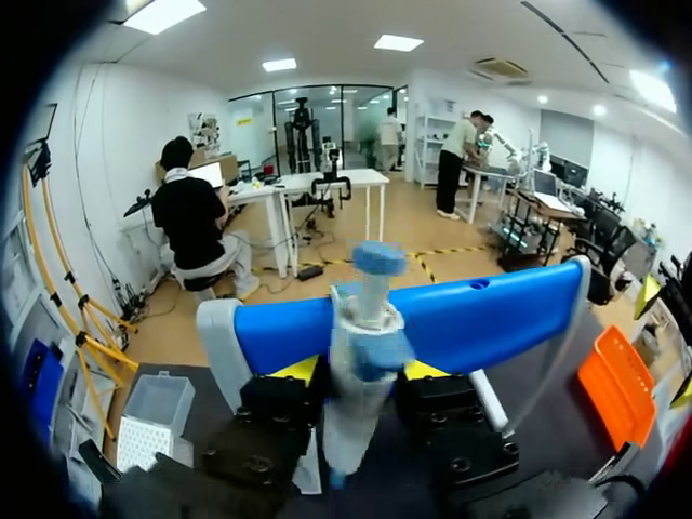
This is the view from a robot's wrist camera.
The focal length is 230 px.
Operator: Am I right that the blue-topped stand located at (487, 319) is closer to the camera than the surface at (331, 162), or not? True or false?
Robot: True.
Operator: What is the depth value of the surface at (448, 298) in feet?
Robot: 0.4 feet.
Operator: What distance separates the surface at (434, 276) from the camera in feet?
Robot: 6.0 feet.
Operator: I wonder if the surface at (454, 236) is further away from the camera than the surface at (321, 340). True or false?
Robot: True.
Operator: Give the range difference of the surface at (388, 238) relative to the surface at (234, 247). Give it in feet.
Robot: 3.3 feet.
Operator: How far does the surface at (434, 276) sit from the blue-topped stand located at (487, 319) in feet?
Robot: 5.9 feet.
